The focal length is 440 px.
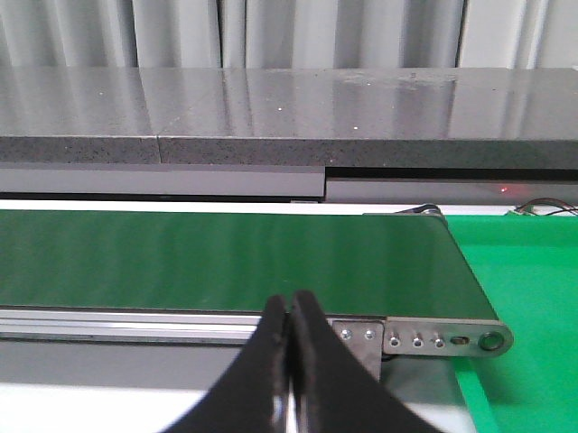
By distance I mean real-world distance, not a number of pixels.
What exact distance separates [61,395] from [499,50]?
113.0cm

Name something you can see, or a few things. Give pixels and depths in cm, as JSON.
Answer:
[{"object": "silver bracket", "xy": [424, 338], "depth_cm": 29.2}]

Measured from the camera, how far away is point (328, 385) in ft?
0.238

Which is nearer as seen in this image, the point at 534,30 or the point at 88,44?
the point at 534,30

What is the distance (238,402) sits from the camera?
68 millimetres

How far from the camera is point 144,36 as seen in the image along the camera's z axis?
1.156 m

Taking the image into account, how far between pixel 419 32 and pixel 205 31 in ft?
1.764

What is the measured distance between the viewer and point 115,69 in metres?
1.098

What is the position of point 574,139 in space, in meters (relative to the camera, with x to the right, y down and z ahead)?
(0.363, -0.084, 0.564)

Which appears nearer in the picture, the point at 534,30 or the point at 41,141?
the point at 41,141

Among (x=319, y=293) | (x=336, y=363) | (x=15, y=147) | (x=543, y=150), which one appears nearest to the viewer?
(x=336, y=363)

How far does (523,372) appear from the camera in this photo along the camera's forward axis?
1.110 ft

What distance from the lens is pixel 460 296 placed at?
315 millimetres

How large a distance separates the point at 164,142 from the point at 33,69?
683mm

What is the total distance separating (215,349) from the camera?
0.370 m

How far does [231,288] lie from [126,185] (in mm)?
363

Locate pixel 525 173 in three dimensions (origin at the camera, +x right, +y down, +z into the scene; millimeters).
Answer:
(318, -43, 597)

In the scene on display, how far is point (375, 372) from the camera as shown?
1.013ft
